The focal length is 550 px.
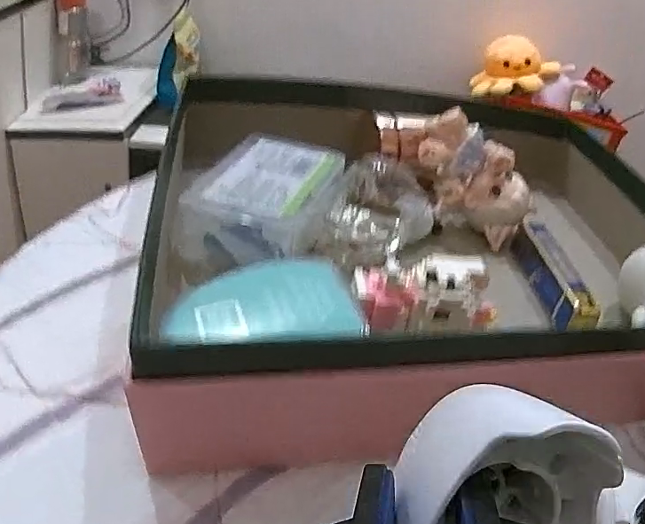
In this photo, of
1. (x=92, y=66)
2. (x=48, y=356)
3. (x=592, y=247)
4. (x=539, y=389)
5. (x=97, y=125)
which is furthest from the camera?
(x=92, y=66)

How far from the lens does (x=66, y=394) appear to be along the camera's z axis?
0.191m

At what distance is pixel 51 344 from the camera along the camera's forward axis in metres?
0.210

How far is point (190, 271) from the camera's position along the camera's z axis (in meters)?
0.253

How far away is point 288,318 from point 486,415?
0.308 ft

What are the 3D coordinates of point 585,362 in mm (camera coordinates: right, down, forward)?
(90, 33, 171)

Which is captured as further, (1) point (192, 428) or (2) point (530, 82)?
(2) point (530, 82)

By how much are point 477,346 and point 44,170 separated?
1.181 metres

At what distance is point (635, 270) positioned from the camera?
0.824 ft

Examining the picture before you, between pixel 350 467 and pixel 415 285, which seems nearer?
pixel 350 467

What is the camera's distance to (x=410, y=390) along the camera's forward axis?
16.4 cm

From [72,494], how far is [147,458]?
31 mm

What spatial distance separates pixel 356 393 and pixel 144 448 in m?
0.071

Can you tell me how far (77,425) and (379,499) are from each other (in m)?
0.133

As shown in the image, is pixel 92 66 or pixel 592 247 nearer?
pixel 592 247

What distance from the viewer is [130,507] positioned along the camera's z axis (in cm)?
15.8

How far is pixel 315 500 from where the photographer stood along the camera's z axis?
0.170 metres

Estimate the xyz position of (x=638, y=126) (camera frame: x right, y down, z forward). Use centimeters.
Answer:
(89.5, -43.0, 137.6)

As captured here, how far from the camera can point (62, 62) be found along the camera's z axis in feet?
3.947

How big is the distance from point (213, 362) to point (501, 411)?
0.080 metres

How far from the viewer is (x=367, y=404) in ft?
0.541

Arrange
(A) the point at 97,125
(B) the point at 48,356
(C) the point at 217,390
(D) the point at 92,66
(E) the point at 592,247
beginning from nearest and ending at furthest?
(C) the point at 217,390
(B) the point at 48,356
(E) the point at 592,247
(A) the point at 97,125
(D) the point at 92,66

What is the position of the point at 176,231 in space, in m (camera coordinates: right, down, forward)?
(-0.068, -0.015, 0.250)
